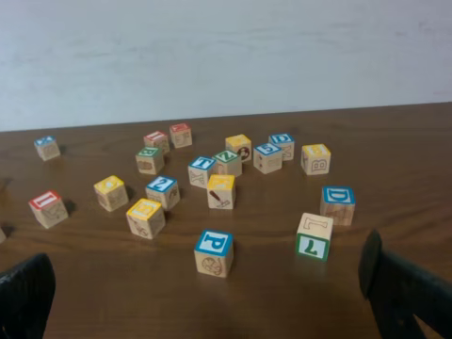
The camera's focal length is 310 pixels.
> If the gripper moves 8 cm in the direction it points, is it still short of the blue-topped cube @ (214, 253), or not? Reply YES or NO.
YES
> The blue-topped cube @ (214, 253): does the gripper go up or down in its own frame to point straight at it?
down
